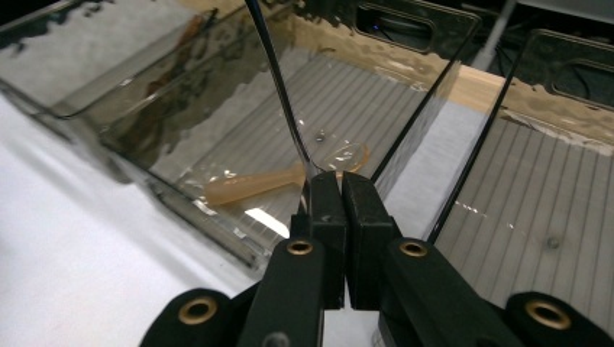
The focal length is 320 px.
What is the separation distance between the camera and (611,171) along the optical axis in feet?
0.82

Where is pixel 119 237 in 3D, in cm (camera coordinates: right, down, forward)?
(-13.8, 4.7, 23.0)

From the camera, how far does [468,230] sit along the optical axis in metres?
0.22

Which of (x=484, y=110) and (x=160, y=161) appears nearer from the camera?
(x=160, y=161)

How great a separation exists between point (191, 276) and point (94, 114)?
0.410 feet

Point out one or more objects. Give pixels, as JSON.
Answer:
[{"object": "metal spoon", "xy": [280, 93]}]

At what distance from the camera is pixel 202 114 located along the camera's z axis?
9.85 inches

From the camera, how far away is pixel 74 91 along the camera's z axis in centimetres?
32.9

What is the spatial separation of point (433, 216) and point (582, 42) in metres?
0.17

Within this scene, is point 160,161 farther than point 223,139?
No

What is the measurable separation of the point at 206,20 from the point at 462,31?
307 millimetres

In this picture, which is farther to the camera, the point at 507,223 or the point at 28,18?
the point at 28,18

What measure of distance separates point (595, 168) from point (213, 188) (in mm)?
302

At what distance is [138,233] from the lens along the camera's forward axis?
23.1 centimetres

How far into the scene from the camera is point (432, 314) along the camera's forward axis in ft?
0.17

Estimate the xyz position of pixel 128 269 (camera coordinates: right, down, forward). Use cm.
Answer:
(-12.3, 6.6, 21.5)

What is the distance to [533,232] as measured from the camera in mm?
221

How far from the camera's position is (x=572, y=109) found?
10.46 inches
